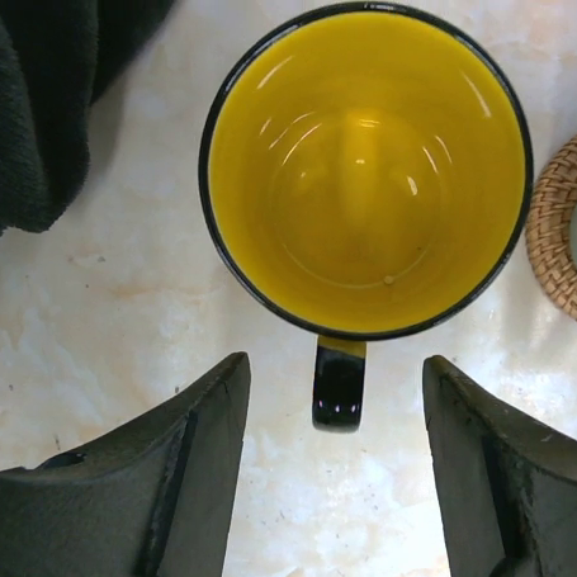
Planning a pinch grasp on the yellow-orange cup: how wide is it (millimeters)? No need to be exact. Reply in plain English. 86 mm or so.
